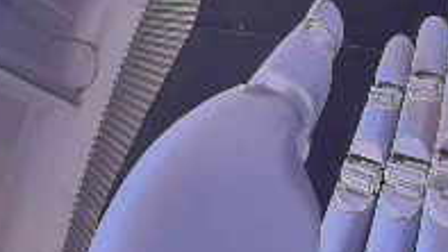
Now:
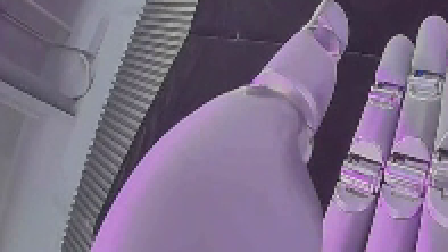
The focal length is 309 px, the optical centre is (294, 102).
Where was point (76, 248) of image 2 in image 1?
[80, 238]
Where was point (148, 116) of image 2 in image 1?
[153, 108]
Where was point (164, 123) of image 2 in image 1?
[168, 116]
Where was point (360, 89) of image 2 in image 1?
[360, 88]
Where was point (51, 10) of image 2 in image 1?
[55, 1]
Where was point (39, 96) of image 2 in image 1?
[44, 87]
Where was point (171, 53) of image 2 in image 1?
[175, 44]
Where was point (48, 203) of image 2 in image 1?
[53, 193]
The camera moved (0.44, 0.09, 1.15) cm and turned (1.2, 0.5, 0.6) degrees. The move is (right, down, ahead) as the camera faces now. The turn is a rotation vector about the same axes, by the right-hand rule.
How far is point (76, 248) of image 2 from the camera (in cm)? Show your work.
In image 1: (80, 238)
Lens distortion: too large to triangulate
Depth by eye ≈ 127.1 cm
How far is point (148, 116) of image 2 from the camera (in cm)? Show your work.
In image 1: (153, 108)
Lens distortion: too large to triangulate
Depth by eye ≈ 118.9 cm
